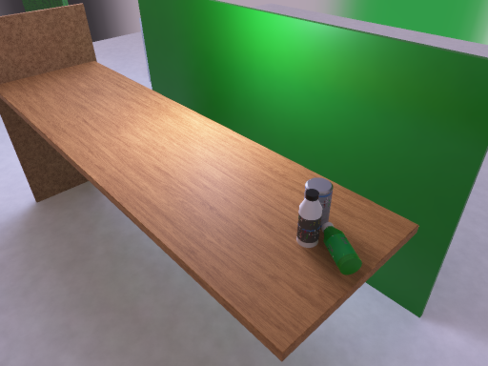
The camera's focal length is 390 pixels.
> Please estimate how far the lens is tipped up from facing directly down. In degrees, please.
55
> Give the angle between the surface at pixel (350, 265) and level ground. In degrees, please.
89
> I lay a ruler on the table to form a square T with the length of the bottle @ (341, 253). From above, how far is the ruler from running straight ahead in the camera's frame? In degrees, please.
77
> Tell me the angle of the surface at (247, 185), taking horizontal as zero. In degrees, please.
0
